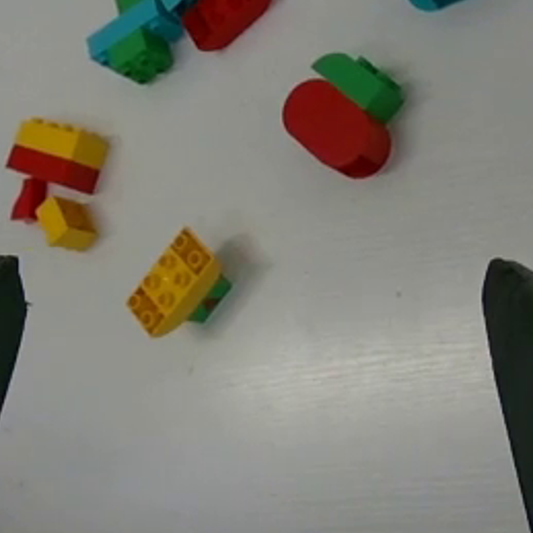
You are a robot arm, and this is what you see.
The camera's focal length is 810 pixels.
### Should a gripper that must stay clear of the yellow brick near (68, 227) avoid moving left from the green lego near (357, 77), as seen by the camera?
Yes.

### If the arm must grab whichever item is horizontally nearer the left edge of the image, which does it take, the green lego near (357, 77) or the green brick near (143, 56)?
The green brick.

